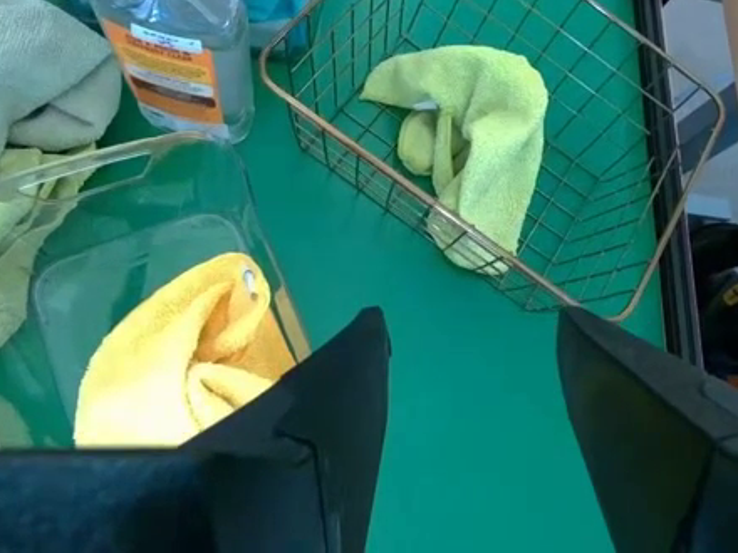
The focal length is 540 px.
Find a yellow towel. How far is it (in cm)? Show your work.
Location: (185, 361)
Edge pixels: (74, 429), (269, 302)
Apparent span = sqrt((269 - 74)^2 + (429 - 302)^2) = 233 px
Physical span ≈ 14.1 cm
Distance = focal length * physical span / apparent span = 540 * 14.1 / 233 = 32.7 cm
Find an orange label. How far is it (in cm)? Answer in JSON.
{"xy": [178, 42], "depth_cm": 31.7}
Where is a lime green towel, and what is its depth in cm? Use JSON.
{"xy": [468, 126], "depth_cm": 41.3}
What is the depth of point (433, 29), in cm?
52.6
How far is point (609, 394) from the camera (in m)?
0.081
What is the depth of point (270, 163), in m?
0.447
